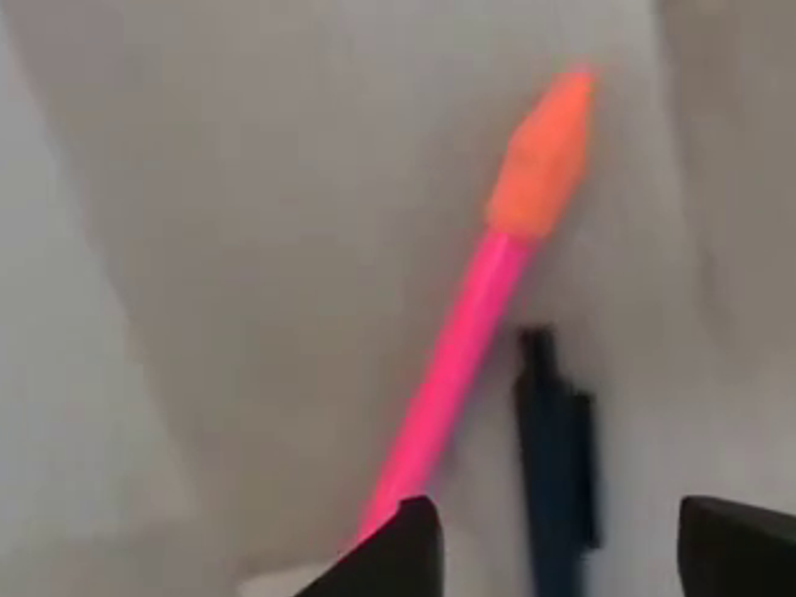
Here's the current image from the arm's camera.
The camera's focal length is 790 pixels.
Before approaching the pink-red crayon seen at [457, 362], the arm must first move 0.6 inches left and 0.7 inches up.
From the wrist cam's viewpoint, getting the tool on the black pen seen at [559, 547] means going down.
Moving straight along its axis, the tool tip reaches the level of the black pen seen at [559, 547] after 1.0 inches.
